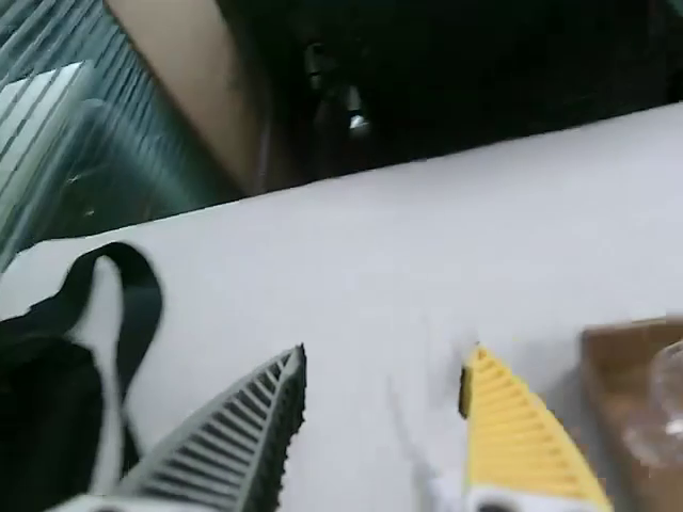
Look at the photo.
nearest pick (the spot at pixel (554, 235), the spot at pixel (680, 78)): the spot at pixel (554, 235)
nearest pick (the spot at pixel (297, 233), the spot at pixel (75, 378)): the spot at pixel (75, 378)
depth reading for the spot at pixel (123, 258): 18.2 inches
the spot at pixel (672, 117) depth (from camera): 16.6 inches
